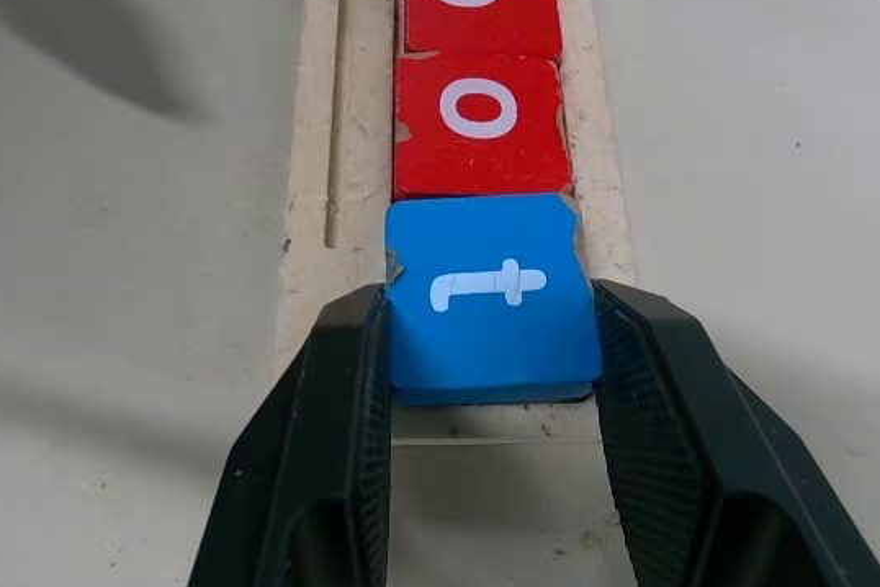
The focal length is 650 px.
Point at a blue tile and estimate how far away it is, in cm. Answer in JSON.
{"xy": [488, 290], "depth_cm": 9.1}
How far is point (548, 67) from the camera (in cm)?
11.8
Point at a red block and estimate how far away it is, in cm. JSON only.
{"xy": [476, 115], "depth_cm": 11.2}
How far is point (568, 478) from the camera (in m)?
0.099
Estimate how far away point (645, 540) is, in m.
0.074
